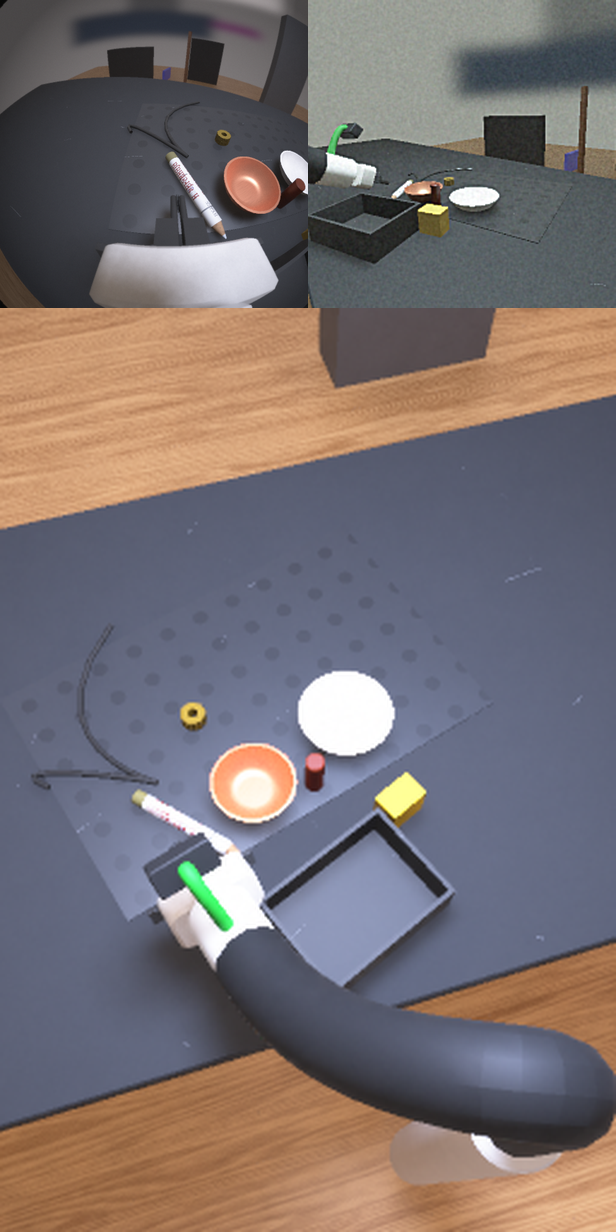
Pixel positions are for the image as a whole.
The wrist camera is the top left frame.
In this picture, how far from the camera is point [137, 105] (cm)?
33.6 cm
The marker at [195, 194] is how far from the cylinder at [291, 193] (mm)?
129 mm
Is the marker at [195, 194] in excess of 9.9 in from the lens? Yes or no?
No
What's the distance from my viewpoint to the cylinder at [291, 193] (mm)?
108 mm
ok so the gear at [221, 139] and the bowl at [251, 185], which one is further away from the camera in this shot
The gear
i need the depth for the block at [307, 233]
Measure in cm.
8.3 cm
